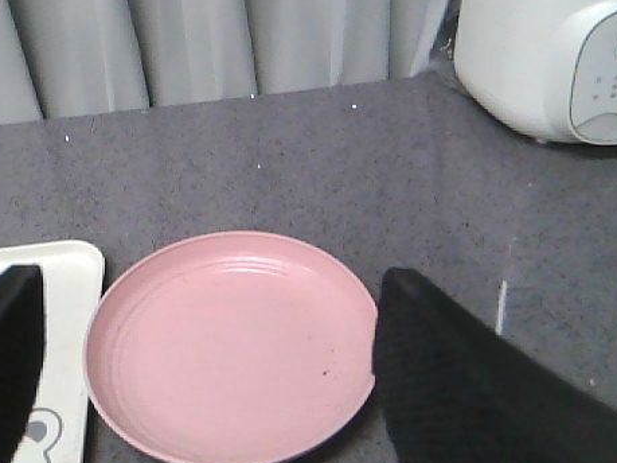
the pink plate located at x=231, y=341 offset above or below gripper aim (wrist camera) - down 22.2 centimeters
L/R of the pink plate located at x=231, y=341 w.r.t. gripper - right
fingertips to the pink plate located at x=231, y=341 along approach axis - 28.5 centimeters
